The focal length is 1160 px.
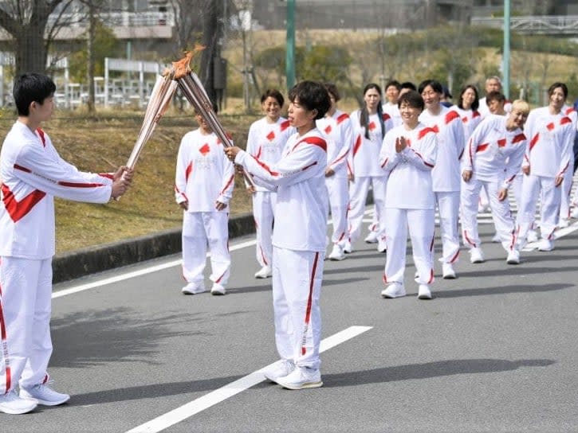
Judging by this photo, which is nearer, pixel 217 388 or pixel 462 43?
pixel 217 388

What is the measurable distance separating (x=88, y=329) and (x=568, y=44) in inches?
2702

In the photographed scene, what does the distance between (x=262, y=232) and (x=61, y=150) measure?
5.97 m

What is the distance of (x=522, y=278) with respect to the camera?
11.2 metres

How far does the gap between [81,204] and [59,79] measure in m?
25.7

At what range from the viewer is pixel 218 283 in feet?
33.9

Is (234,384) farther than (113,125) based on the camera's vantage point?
No

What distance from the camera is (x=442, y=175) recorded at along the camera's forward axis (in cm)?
1139

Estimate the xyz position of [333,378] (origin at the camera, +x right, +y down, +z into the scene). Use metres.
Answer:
(0.27, 0.99, 7.07)

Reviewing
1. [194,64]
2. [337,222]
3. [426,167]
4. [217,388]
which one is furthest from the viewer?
[194,64]

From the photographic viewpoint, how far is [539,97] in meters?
62.7

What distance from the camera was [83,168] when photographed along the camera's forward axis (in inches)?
631

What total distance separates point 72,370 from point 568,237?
8.78m

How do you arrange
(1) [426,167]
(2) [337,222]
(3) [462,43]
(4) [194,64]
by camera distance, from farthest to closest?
(3) [462,43]
(4) [194,64]
(2) [337,222]
(1) [426,167]

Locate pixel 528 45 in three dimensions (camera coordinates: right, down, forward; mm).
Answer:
(14120, -10063, 68352)

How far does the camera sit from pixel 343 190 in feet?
42.3

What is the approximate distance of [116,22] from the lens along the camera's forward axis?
1053 inches

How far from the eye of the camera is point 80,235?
1267 centimetres

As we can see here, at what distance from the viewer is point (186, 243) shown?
1050 centimetres

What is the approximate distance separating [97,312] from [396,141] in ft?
9.33

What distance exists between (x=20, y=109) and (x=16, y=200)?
49cm

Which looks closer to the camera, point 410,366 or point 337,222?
point 410,366

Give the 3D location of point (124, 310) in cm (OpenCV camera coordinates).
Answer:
(-135, 77, 948)
